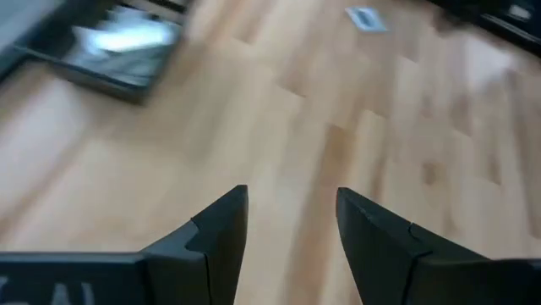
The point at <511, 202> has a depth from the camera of 37.8 centimetres.
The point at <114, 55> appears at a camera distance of 27.8 centimetres.
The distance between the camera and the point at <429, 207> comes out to 33.8 centimetres.
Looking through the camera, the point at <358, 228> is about 8.5 centimetres away.
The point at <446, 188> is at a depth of 35.7 centimetres.
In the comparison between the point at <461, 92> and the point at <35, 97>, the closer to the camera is the point at <35, 97>.
